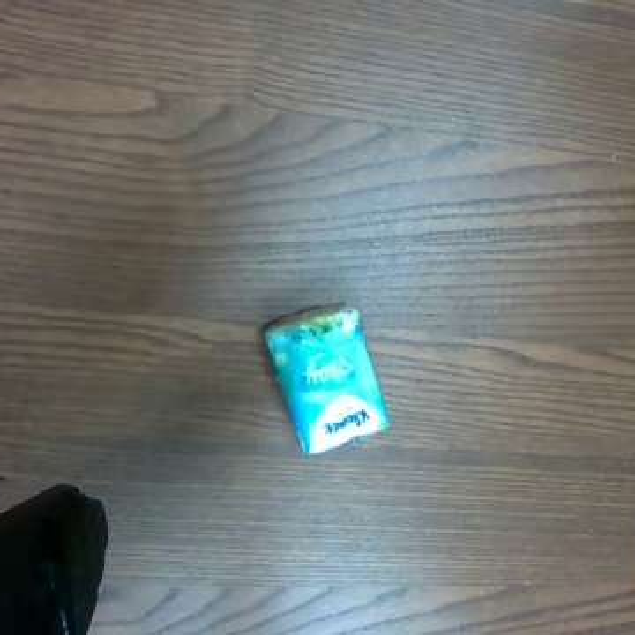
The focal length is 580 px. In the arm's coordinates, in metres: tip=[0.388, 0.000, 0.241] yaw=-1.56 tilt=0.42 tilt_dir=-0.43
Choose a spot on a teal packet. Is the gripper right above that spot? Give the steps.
Teal packet: at (314, 341)
Where the gripper would land: (292, 352)
Error right in the image ≈ 0.012 m
Error up in the image ≈ 0.007 m
Image right, in the arm's axes = (cos(yaw), sin(yaw)) = (cos(-1.56), sin(-1.56)) = (0.011, -1.000)
Image up, in the arm's axes = (-sin(yaw), cos(yaw)) = (1.000, 0.011)
Move = error right * image right + error up * image up = 0.012 * (0.011, -1.000) + 0.007 * (1.000, 0.011) = (0.007, -0.012) m
Goal = tip + move = (0.388, 0.000) + (0.007, -0.012) = (0.395, -0.012) m
Distance to move = sqrt(0.007^2 + (-0.012)^2) = 0.014 m
Lined up (within 0.02 m)? 0.014 < 0.02, so yes
